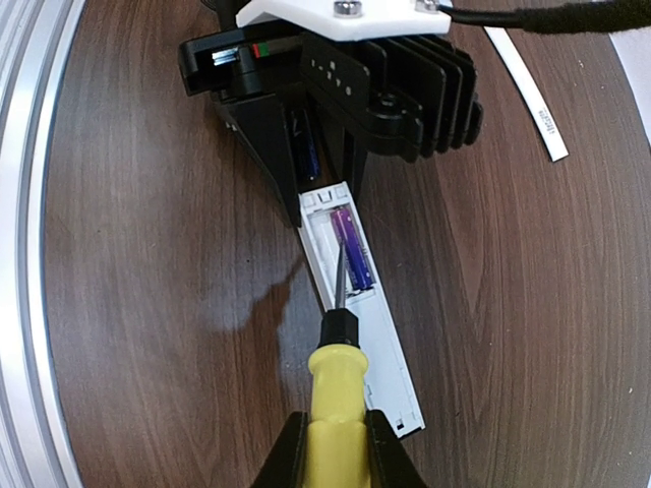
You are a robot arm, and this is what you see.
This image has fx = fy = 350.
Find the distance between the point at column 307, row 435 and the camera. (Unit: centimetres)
7.7 cm
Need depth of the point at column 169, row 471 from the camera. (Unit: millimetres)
155 mm
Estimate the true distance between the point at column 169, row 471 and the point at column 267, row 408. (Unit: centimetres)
7.4 cm
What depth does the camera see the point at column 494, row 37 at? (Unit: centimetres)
26.4 cm
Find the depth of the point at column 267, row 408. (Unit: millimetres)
177 mm
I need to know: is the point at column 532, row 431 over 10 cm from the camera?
Yes
